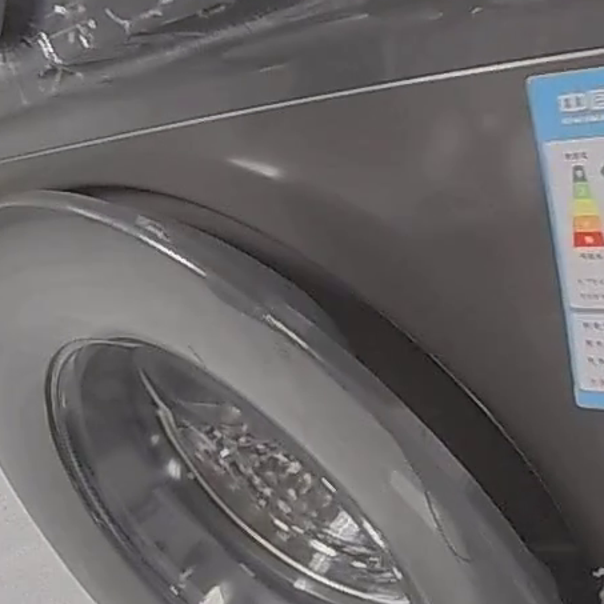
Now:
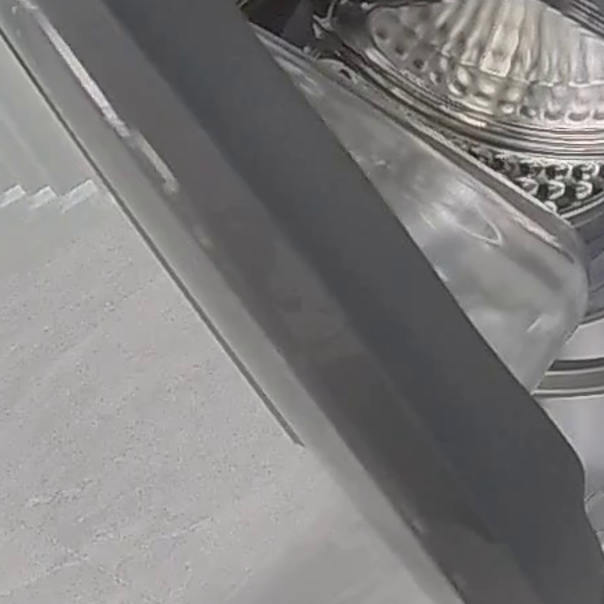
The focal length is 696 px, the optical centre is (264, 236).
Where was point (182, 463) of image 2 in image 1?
out of view
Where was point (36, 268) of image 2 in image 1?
out of view
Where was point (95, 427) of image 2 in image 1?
out of view
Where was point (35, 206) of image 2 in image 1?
hidden
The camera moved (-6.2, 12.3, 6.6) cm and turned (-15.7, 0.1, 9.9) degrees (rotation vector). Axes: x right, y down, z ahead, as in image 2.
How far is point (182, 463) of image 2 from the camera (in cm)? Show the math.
Match in image 1: out of view, so can't triangulate
Depth ≈ 88.6 cm
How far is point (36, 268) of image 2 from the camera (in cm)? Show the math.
Match in image 1: out of view, so can't triangulate
Depth ≈ 152.5 cm
